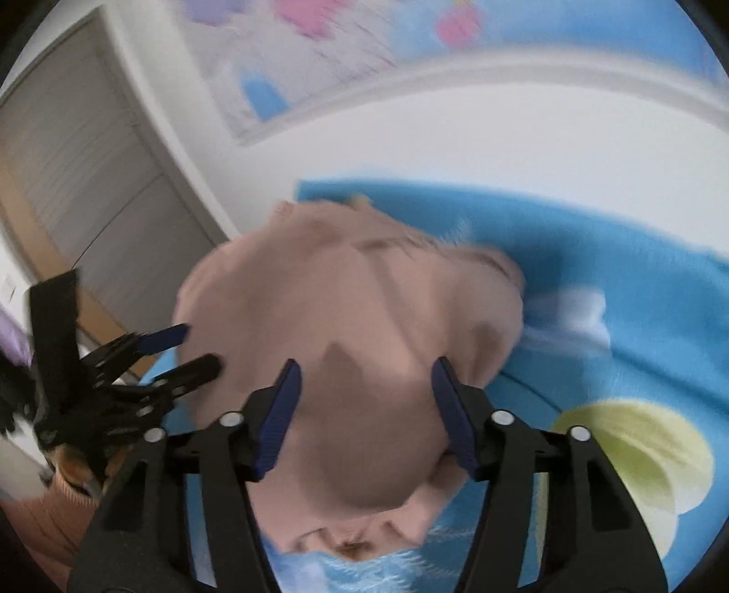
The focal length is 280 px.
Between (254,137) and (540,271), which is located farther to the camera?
(254,137)

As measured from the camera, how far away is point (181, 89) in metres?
0.474

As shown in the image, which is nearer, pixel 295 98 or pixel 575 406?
pixel 575 406

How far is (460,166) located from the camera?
0.209m

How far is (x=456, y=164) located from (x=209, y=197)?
47.13 inches

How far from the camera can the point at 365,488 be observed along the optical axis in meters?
0.098

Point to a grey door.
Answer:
(82, 192)

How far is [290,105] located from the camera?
0.293 metres

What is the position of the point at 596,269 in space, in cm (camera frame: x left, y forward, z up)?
(-16.1, 14.6, 1.7)

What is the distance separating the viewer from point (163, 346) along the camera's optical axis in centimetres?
21.1

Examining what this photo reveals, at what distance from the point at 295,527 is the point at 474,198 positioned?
9.76 inches

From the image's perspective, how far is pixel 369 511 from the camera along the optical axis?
9.3cm

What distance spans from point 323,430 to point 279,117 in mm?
389

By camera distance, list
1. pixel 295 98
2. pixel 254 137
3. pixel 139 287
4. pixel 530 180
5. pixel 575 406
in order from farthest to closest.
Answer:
pixel 139 287 → pixel 254 137 → pixel 295 98 → pixel 530 180 → pixel 575 406

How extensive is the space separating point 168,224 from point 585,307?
1353 mm

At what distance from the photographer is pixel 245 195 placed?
2.391 ft

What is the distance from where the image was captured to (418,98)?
0.601 feet

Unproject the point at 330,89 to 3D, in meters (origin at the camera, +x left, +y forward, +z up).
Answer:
(0.036, 0.234, 0.211)
